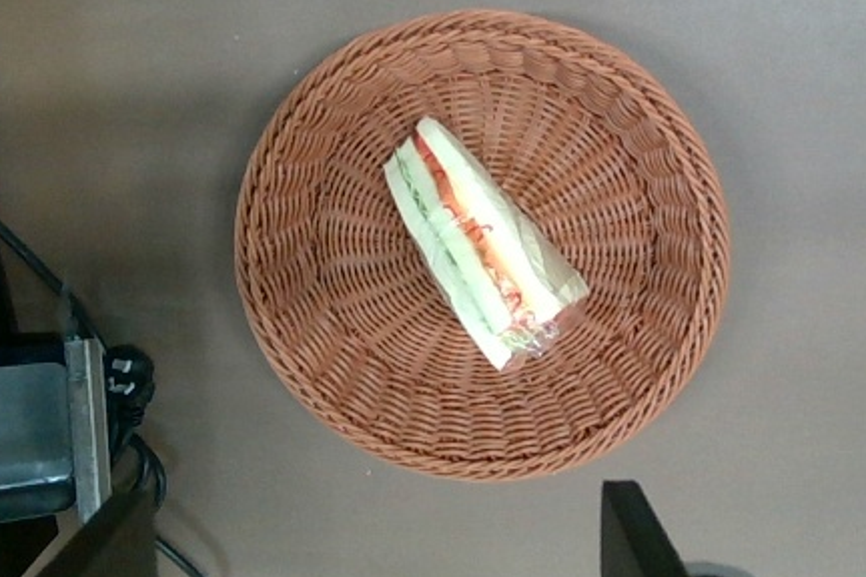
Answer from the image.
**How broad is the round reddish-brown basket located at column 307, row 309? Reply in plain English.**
It measures about 29.1 centimetres.

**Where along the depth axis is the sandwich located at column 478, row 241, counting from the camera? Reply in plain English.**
I'd estimate 41.6 centimetres.

